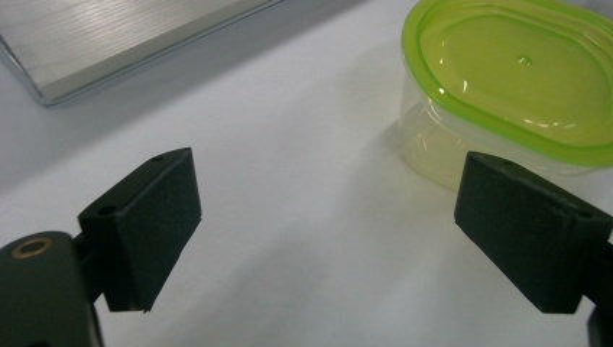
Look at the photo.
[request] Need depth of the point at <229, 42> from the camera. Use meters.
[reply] I'd say 0.219 meters.
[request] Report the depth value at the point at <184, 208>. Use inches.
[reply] The point at <184, 208> sits about 3.6 inches away.
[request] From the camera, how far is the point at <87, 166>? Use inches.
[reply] 6.3 inches from the camera.
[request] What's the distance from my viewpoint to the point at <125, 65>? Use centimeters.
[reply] I'd estimate 19.2 centimeters.
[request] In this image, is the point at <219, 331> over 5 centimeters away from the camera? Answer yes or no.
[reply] yes
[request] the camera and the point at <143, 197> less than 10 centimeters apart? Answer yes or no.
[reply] yes
